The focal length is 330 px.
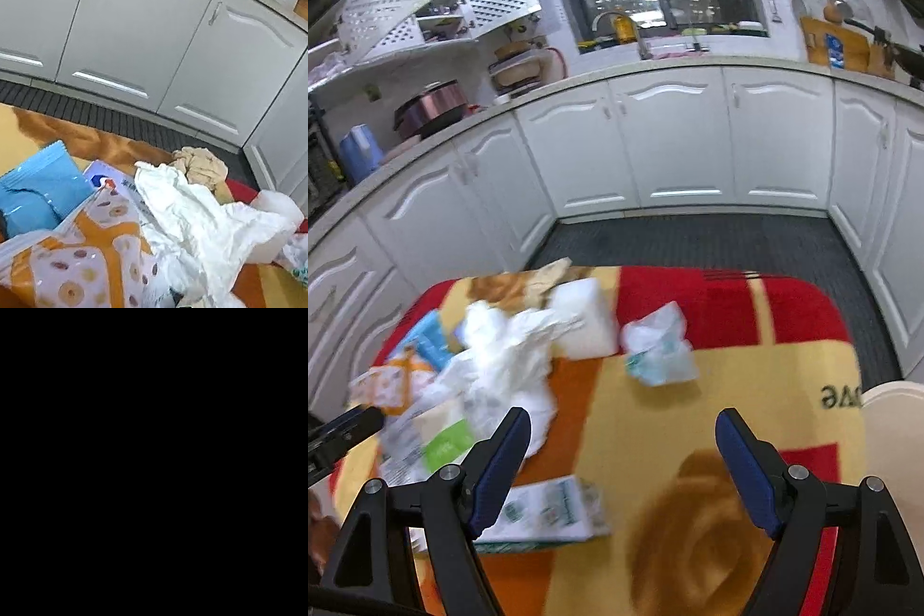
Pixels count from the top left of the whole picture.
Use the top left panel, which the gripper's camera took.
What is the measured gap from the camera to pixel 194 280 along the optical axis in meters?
0.175

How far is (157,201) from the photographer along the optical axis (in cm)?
20.8

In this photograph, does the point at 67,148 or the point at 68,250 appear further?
the point at 67,148

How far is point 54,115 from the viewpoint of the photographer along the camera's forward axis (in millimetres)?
1247

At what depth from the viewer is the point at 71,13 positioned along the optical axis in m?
1.184

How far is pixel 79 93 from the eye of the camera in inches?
54.81

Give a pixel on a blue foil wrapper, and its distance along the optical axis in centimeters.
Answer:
[35,192], 14.7 centimeters

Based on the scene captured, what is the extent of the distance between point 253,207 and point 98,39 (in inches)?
45.64

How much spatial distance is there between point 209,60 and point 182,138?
0.380 m

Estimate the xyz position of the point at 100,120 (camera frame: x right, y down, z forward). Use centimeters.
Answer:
(-21.3, -13.8, 135.2)

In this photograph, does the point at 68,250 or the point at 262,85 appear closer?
the point at 68,250

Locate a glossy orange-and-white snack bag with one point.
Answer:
(84, 285)

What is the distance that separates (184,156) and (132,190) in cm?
6.8

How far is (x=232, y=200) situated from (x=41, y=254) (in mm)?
250

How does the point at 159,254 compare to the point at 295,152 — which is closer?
the point at 159,254

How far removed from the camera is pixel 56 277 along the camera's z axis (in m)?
0.095

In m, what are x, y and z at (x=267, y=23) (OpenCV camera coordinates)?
(0.479, -0.551, 1.246)

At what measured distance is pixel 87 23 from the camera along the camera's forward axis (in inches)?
47.83

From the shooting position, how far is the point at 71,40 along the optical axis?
1.254 metres
